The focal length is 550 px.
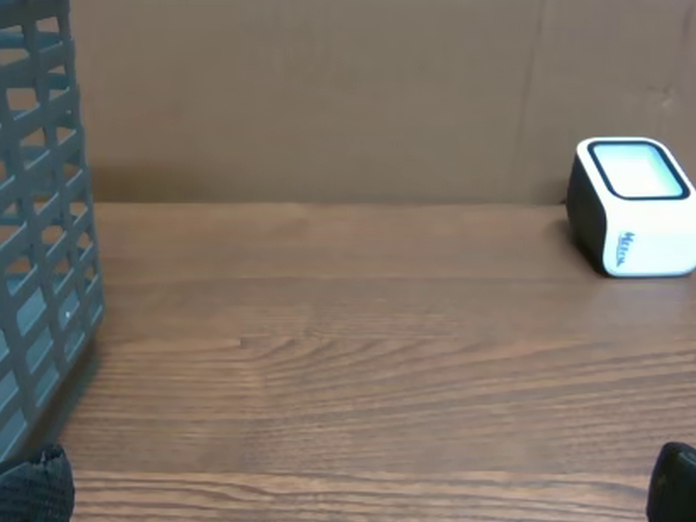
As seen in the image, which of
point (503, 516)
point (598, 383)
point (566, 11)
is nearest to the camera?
point (503, 516)

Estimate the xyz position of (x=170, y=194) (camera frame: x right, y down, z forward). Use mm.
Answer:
(-209, -78, 650)

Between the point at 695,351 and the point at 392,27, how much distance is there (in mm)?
393

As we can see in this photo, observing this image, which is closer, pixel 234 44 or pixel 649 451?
pixel 649 451

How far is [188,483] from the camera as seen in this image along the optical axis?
0.952 ft

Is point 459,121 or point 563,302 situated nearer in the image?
point 563,302

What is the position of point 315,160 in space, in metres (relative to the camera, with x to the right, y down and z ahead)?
(-0.036, -0.113, 0.622)

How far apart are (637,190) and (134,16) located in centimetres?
50.4

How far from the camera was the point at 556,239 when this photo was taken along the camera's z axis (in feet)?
1.778

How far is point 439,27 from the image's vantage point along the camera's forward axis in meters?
0.547

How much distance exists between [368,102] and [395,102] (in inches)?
1.13

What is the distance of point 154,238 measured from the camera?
0.549 m

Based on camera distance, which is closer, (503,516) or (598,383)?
(503,516)

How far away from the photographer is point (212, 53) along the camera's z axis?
1.868 feet

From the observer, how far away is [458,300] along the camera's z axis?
0.448 meters

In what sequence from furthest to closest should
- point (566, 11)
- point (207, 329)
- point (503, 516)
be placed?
point (566, 11) → point (207, 329) → point (503, 516)

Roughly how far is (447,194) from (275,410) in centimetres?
37.6

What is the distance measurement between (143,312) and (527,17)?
448mm

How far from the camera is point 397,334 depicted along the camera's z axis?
1.332ft

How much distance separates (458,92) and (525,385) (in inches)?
13.33

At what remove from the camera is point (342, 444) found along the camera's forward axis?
31.3 cm

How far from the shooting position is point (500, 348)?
391 millimetres

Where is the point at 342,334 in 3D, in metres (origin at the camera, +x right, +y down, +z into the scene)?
(-0.004, 0.055, 0.406)
